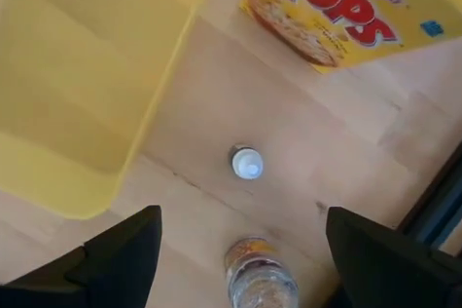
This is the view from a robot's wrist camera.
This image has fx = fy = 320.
The range from the camera to the yellow carton at pixel x=365, y=23 is 13.2 centimetres.
The tiny white-capped bottle at pixel x=246, y=166 sits 7.0 centimetres from the gripper's fingertips.
The in-plane displacement between the gripper axis and the yellow carton at pixel x=365, y=23 amounts to 5.2 centimetres right and 6.6 centimetres up.
